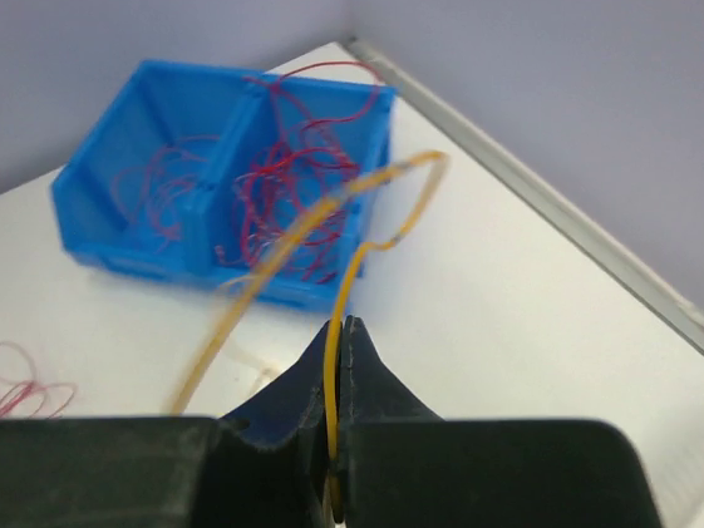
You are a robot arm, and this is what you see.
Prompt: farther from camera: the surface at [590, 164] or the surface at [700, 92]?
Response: the surface at [590, 164]

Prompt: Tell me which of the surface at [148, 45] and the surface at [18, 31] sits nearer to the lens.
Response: the surface at [18, 31]

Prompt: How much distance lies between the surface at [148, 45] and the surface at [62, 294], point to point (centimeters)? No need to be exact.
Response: about 33 centimeters

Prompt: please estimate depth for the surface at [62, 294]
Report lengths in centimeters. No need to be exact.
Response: about 55 centimeters

